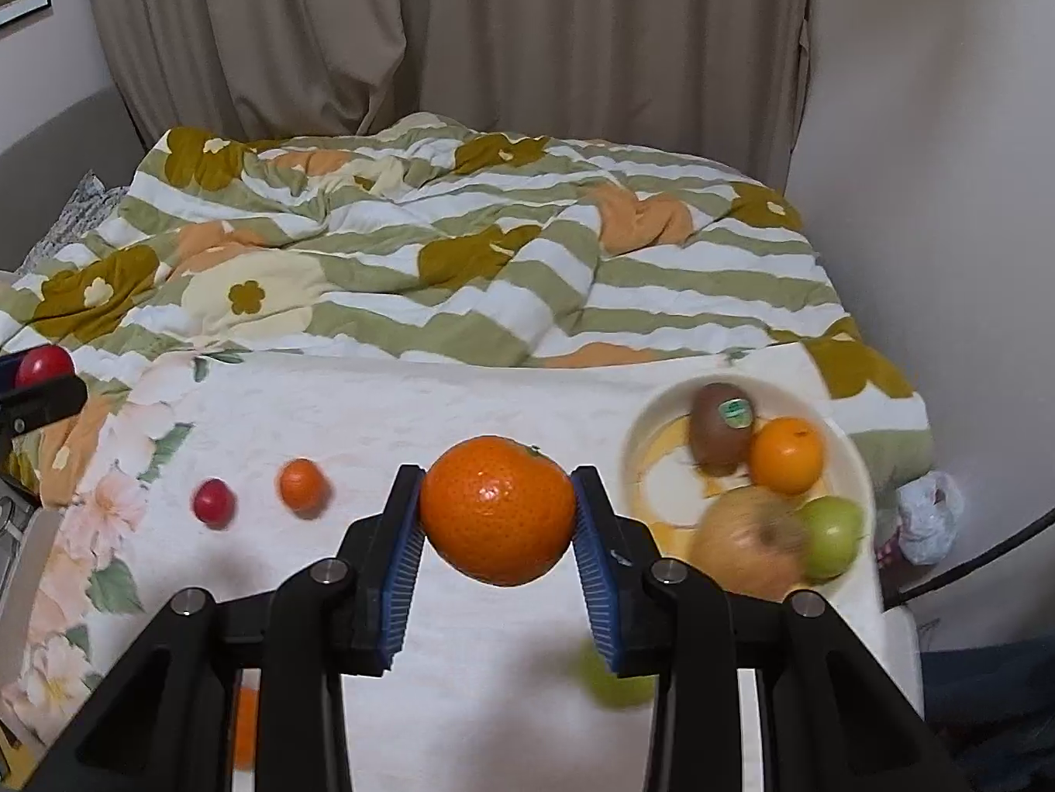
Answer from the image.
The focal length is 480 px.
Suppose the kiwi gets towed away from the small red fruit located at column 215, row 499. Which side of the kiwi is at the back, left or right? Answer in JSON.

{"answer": "left"}

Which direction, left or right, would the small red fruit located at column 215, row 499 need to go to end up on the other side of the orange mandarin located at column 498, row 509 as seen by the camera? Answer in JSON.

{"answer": "right"}

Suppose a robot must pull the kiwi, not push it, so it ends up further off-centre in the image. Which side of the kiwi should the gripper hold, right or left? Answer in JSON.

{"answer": "right"}

